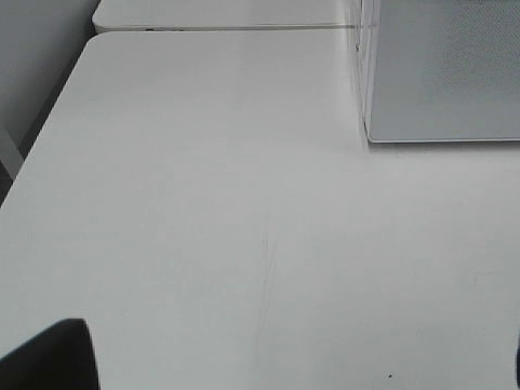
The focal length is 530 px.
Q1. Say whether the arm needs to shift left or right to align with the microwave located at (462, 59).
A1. right

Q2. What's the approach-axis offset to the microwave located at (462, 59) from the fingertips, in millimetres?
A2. 375

